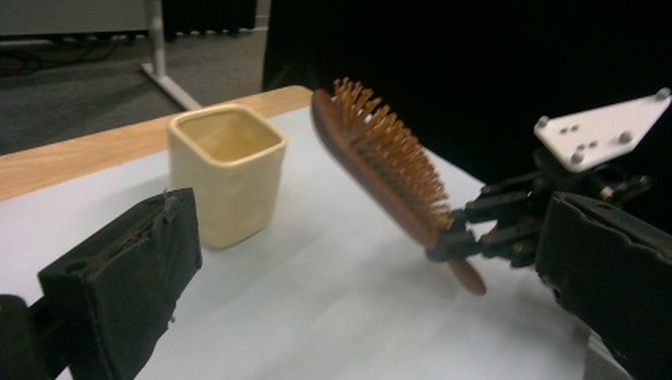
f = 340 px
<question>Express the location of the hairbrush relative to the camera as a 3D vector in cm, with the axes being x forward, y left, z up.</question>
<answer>[21.8, -4.3, 0.4]</answer>
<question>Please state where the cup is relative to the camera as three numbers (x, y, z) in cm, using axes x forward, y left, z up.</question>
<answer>[35.4, 11.0, 4.5]</answer>
